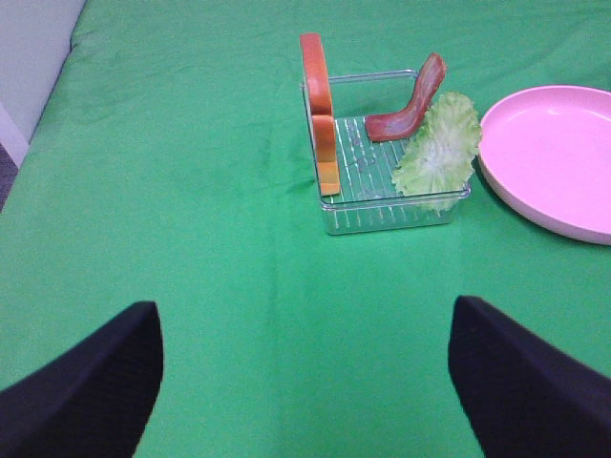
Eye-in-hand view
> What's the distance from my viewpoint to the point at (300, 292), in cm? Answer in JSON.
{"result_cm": 40.8}
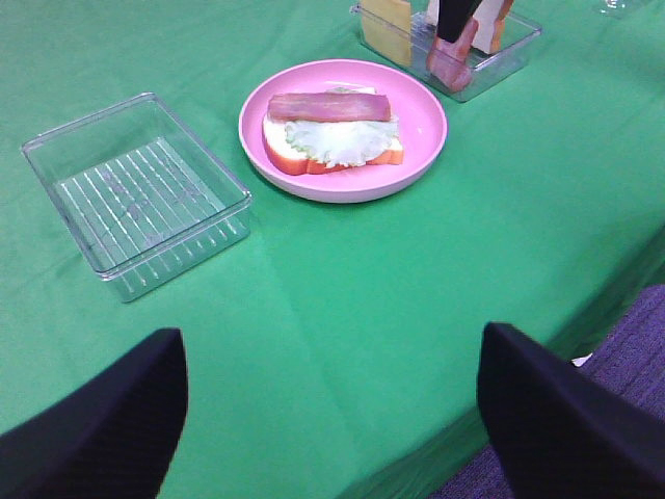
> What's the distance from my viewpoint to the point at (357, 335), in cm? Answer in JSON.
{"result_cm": 39.8}
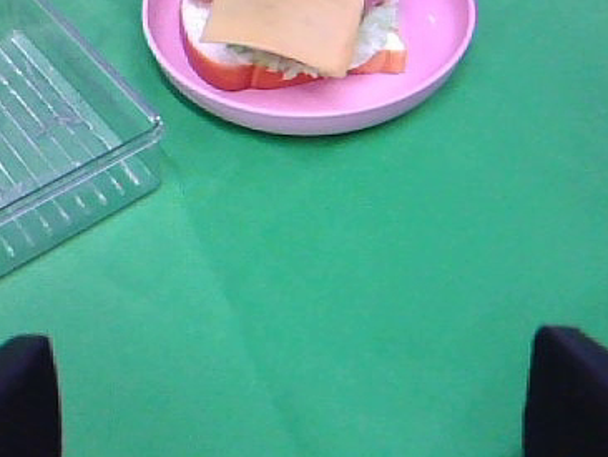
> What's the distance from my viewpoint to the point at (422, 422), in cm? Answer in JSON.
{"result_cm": 38.2}
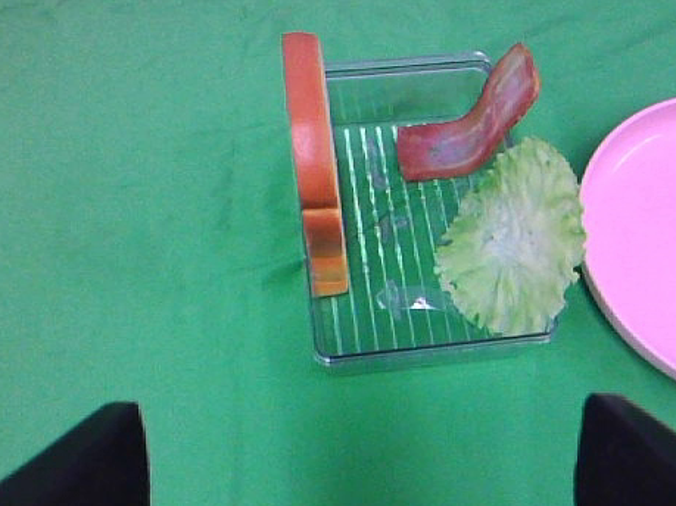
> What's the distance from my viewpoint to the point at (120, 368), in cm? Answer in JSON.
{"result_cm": 42.1}
